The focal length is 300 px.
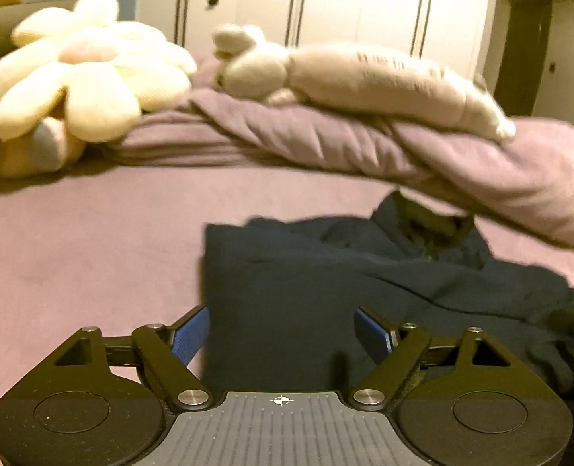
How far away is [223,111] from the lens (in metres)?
0.511

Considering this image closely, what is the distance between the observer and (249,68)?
521mm

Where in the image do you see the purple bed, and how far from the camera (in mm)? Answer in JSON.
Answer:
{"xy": [80, 246], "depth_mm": 315}

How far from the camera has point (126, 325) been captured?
0.243m

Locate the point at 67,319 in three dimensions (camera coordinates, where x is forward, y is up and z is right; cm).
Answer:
(22.8, -8.6, -21.8)

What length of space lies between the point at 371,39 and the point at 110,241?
1.921 meters

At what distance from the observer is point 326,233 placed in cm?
33.4

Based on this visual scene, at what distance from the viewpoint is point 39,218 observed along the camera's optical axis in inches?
13.56

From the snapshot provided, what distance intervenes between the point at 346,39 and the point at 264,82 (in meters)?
1.488

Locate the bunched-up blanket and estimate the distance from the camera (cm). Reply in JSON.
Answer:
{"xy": [478, 167], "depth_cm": 47.2}

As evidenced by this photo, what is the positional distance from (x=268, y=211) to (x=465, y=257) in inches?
11.10

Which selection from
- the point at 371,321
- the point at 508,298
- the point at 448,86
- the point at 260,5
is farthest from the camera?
the point at 260,5

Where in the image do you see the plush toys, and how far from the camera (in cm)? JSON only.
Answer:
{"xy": [88, 79], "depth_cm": 42.0}

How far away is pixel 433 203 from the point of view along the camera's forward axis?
0.504 metres

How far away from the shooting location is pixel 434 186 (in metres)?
0.522

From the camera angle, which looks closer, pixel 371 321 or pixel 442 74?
pixel 371 321

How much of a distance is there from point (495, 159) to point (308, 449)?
2.072 ft

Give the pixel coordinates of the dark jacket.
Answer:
(359,294)

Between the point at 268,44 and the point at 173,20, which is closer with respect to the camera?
the point at 268,44

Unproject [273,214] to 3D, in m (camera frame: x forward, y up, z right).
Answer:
(0.426, 0.027, -0.020)

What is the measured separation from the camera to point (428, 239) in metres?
0.372
